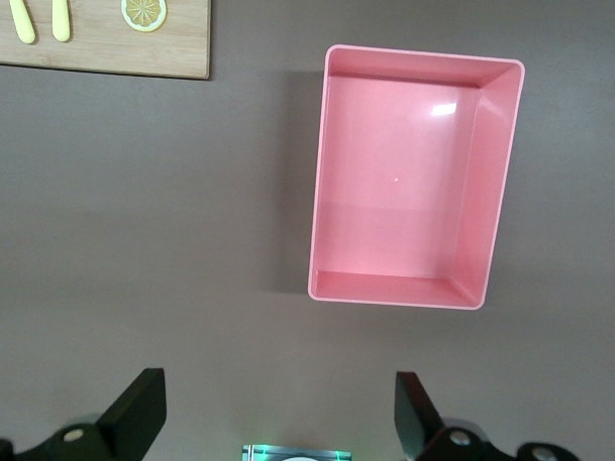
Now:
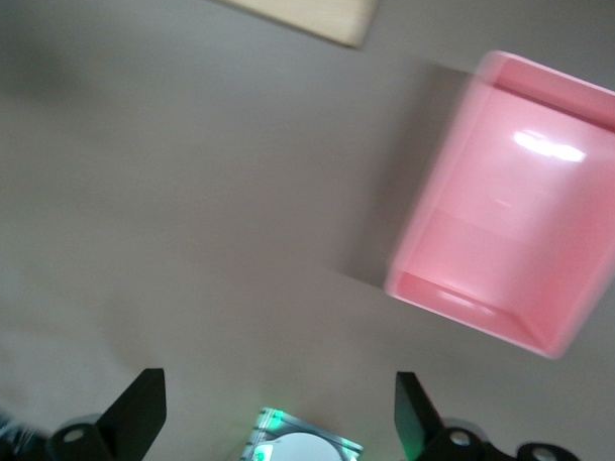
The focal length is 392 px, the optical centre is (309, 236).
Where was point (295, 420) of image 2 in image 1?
[279, 448]
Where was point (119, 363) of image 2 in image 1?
hidden
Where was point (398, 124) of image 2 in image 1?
[274, 137]
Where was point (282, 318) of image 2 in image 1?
[230, 353]
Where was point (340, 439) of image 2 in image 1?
[328, 452]
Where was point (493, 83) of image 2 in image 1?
[344, 73]
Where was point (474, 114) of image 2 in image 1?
[339, 107]
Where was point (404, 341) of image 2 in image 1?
[352, 337]
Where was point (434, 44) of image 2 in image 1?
[281, 54]
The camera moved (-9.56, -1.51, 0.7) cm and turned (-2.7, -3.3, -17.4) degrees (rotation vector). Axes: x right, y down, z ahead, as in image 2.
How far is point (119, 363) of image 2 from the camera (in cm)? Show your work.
Match in image 1: hidden, so can't triangulate
Depth ≈ 72.1 cm
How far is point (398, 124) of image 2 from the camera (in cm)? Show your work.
Match in image 1: (274, 137)
Lens distortion: small
With the camera's turn undone = (274, 137) rotated by (2.7, 3.3, 17.4) degrees = (330, 115)
Shift in x = 330 - 398 = -68 px
Pixels from centre = 330 - 309 = 21 px
Depth = (focal length · move right - pixels from centre · move ahead) / shift = (392 · (-9.56) - 21 · 0.7) / (-68) = (-3747.52 - 14.7) / (-68) = -3762.22 / (-68) = 55.3 cm
